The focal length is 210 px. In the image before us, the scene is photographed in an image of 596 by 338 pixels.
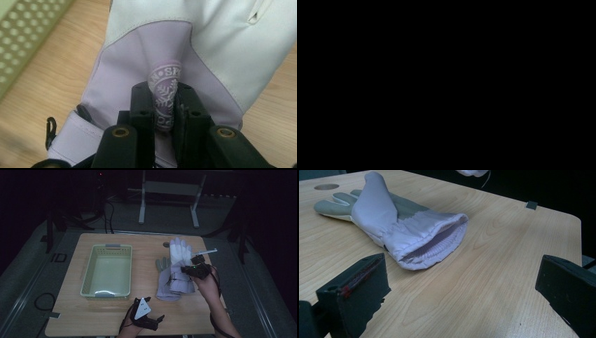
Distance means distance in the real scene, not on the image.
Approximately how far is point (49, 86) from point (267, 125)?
0.286 m

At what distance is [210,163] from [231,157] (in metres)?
0.013

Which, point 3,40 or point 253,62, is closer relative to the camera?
point 253,62

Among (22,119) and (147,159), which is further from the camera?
(22,119)

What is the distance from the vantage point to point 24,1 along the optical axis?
0.884 feet

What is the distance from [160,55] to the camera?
0.090m

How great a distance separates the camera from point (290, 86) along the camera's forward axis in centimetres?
25.9

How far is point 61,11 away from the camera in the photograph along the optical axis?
1.101 feet

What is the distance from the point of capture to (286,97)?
25.5 cm

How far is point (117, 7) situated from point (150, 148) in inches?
2.58

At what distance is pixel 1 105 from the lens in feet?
0.947

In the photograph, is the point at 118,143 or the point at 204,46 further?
the point at 204,46

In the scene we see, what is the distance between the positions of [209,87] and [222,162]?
0.050 metres

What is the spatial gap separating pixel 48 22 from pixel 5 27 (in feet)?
0.224

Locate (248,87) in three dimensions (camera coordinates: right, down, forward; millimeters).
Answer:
(49, 2, 105)

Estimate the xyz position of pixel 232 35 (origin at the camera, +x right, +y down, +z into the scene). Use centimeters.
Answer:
(3.8, -2.2, 9.8)

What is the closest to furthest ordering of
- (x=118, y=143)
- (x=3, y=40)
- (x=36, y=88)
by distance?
1. (x=118, y=143)
2. (x=3, y=40)
3. (x=36, y=88)

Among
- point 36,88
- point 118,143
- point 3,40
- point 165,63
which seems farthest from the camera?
point 36,88

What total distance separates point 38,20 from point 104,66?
0.247 m

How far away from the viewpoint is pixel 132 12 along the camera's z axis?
0.306 ft

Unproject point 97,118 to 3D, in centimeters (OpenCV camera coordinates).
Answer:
(-2.8, 1.9, 11.3)

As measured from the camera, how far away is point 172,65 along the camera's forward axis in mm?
89

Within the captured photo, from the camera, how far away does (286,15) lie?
95mm
